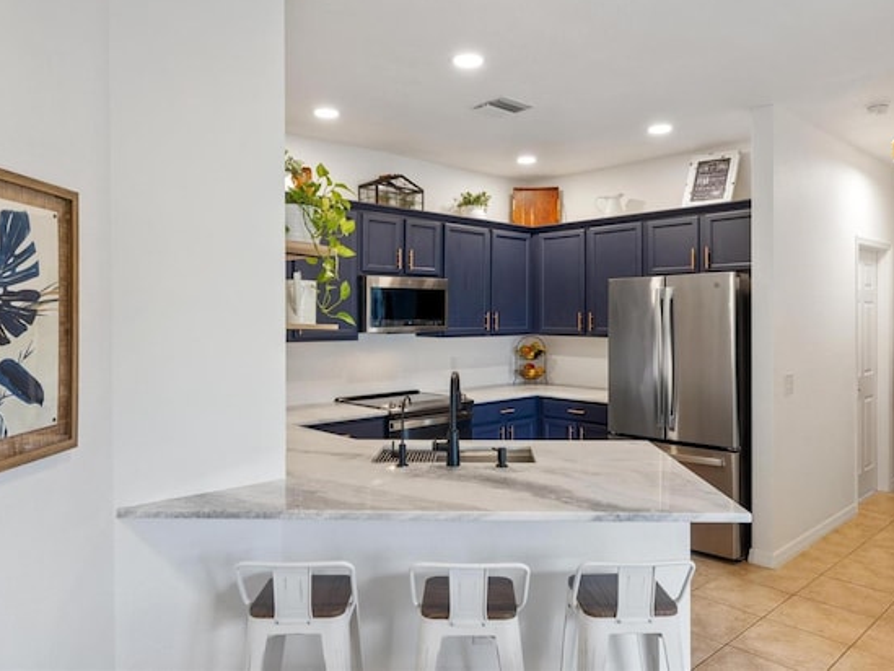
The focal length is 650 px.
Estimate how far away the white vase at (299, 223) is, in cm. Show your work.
Edges: (296, 203), (298, 241)
True span ≈ 14.2 cm
Span in the image = √((298 − 296)² + (241 − 203)²) = 38 px
Distance = focal length × true span / span in the image = 650 × 14.2 / 38 = 242.9 cm
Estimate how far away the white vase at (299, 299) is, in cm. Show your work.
Edges: (300, 272), (300, 325)
True span ≈ 19.8 cm
Span in the image = 325 − 272 = 53 px
Distance = focal length × true span / span in the image = 650 × 19.8 / 53 = 242.8 cm
